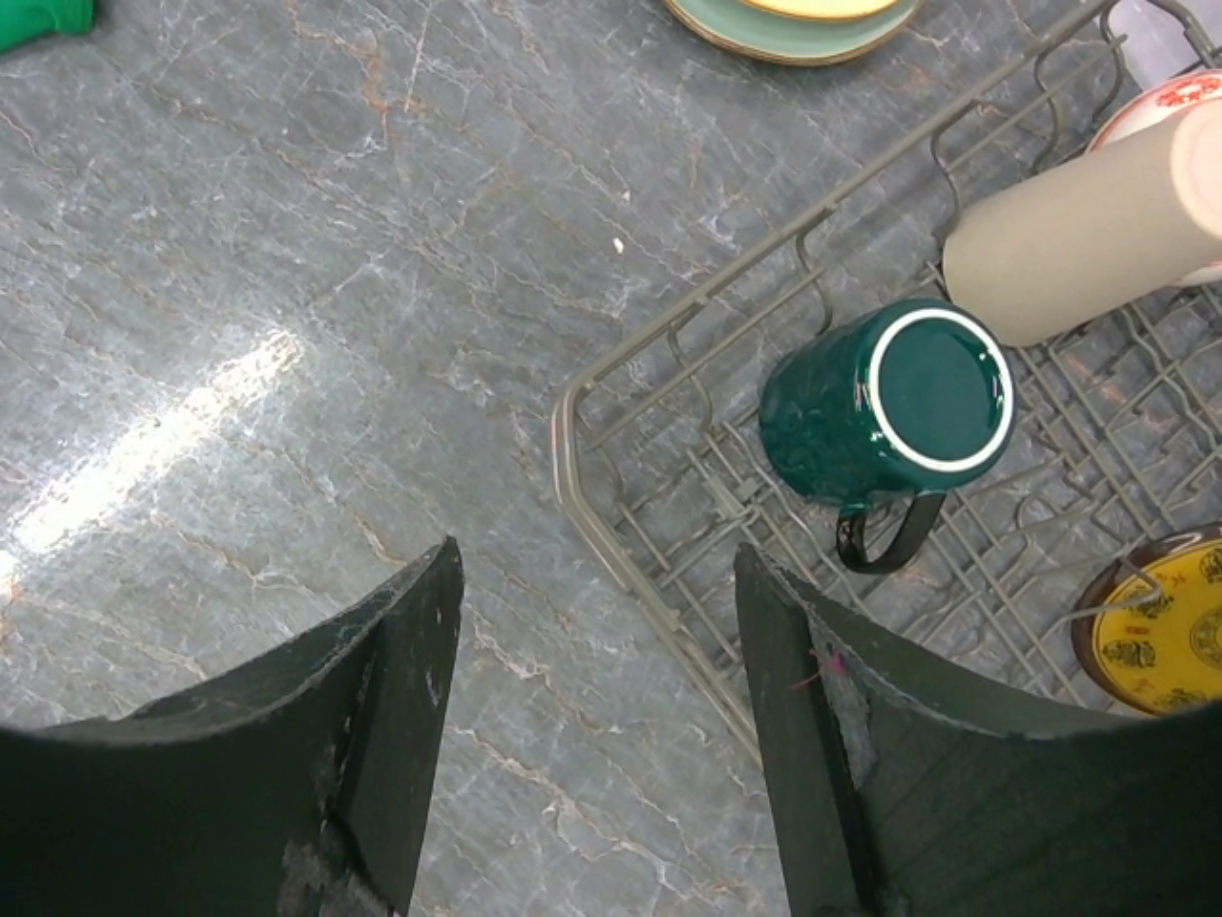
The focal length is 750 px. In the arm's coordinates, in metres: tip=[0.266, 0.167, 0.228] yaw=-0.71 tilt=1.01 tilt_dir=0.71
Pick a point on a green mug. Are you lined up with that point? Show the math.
Green mug: pixel (892, 409)
Going straight down, the gripper lands at: (502, 561)
Offset right in the picture: about 0.148 m
Offset up in the picture: about 0.059 m
Picture right, in the arm's axes = (cos(yaw), sin(yaw)) = (cos(-0.71), sin(-0.71)) = (0.758, -0.652)
Picture up, in the arm's axes = (-sin(yaw), cos(yaw)) = (0.652, 0.758)
Move = offset right * picture right + offset up * picture up = 0.148 * (0.758, -0.652) + 0.059 * (0.652, 0.758) = (0.151, -0.052) m
Goal = tip + move = (0.266, 0.167) + (0.151, -0.052) = (0.417, 0.115) m
Distance to move = sqrt(0.151^2 + (-0.052)^2) = 0.160 m
Lined up (within 0.02 m)? 0.160 >= 0.02, so no
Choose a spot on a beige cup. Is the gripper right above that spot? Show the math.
Beige cup: pixel (1114, 224)
Going straight down, the gripper lands at: (502, 561)
Offset right in the picture: about 0.242 m
Offset up in the picture: about 0.137 m
Picture right, in the arm's axes = (cos(yaw), sin(yaw)) = (cos(-0.71), sin(-0.71)) = (0.758, -0.652)
Picture up, in the arm's axes = (-sin(yaw), cos(yaw)) = (0.652, 0.758)
Move = offset right * picture right + offset up * picture up = 0.242 * (0.758, -0.652) + 0.137 * (0.652, 0.758) = (0.273, -0.054) m
Goal = tip + move = (0.266, 0.167) + (0.273, -0.054) = (0.539, 0.113) m
Distance to move = sqrt(0.273^2 + (-0.054)^2) = 0.278 m
Lined up (within 0.02 m)? 0.278 >= 0.02, so no
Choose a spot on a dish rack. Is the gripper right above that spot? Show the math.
Dish rack: pixel (1110, 469)
Going straight down, the gripper lands at: (502, 561)
Offset right in the picture: about 0.355 m
Offset up in the picture: about 0.049 m
Picture right, in the arm's axes = (cos(yaw), sin(yaw)) = (cos(-0.71), sin(-0.71)) = (0.758, -0.652)
Picture up, in the arm's axes = (-sin(yaw), cos(yaw)) = (0.652, 0.758)
Move = offset right * picture right + offset up * picture up = 0.355 * (0.758, -0.652) + 0.049 * (0.652, 0.758) = (0.301, -0.194) m
Goal = tip + move = (0.266, 0.167) + (0.301, -0.194) = (0.567, -0.027) m
Distance to move = sqrt(0.301^2 + (-0.194)^2) = 0.358 m
Lined up (within 0.02 m)? 0.358 >= 0.02, so no
